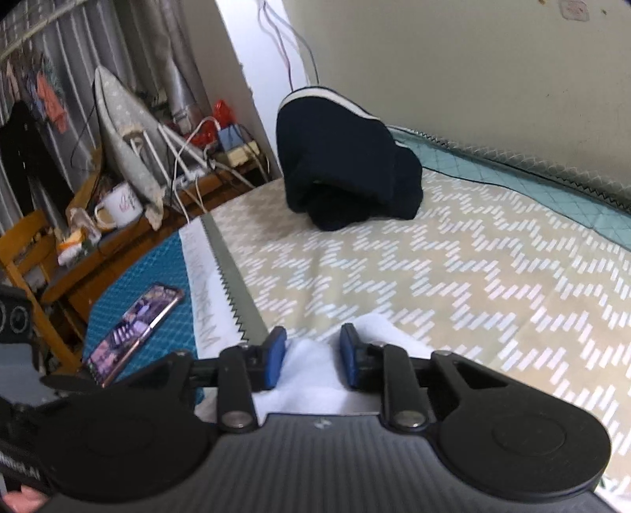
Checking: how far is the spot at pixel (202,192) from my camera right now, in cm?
About 59.4 cm.
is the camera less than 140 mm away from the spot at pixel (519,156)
No.
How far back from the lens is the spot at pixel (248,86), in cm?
I'd say 48.2 cm.
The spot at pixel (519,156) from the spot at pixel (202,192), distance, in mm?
595 mm
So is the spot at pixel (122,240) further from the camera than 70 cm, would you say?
No.
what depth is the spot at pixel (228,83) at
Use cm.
53.6 cm from the camera.
